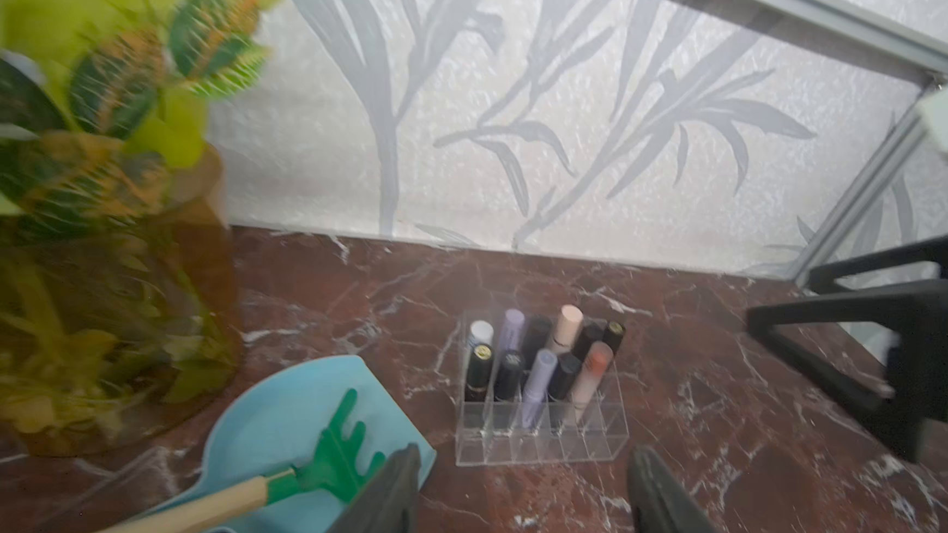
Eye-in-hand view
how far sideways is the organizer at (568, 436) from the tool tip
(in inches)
right: 1.8 in
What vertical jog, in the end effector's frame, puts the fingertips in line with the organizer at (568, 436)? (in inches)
down: 8.0 in
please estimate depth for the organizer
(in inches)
13.4 in
